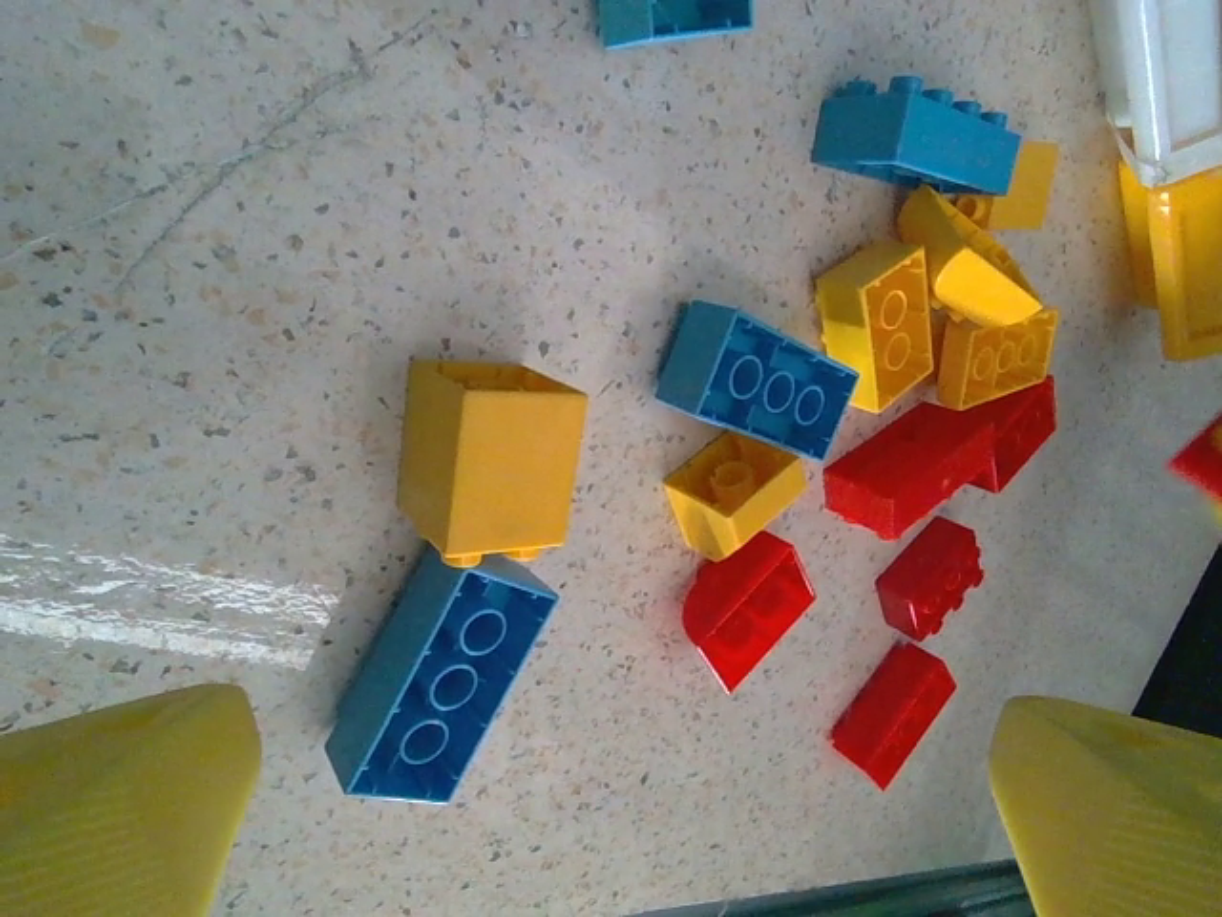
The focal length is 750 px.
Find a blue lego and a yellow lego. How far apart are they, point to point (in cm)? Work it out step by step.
Blue lego: pixel (461, 631), depth ≈ 18.5 cm
Yellow lego: pixel (489, 428), depth ≈ 16.1 cm
Gap across the image ≈ 5.1 cm
Depth gap = 18.5 - 16.1 = 2.4 cm
Straight-line distance = √(gap across the image² + depth gap²) = √(5.1² + 2.4²) = 5.6 cm
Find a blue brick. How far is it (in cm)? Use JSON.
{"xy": [909, 138], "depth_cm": 21.0}
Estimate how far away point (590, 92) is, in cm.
18.4
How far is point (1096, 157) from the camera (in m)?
0.332
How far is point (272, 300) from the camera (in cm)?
15.7
